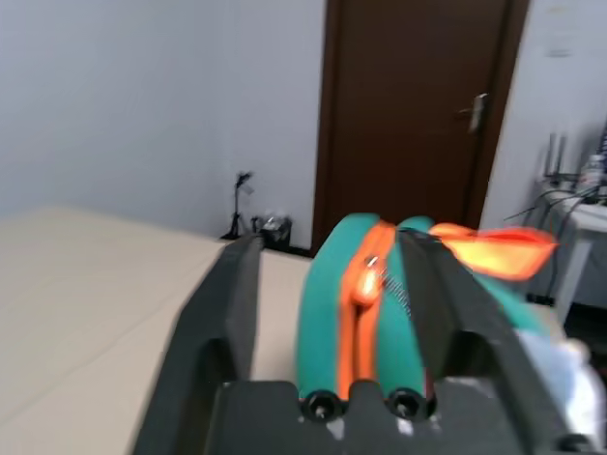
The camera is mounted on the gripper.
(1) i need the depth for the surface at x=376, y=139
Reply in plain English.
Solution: Approximately 7.5 feet.
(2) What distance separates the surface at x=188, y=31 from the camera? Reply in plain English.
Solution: Around 6.7 feet.
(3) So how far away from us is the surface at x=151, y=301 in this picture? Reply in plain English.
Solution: The surface at x=151, y=301 sits about 2.0 feet away.
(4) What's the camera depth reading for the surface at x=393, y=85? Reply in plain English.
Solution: I'd estimate 7.1 feet.
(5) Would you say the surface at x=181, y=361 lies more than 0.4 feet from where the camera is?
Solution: No.
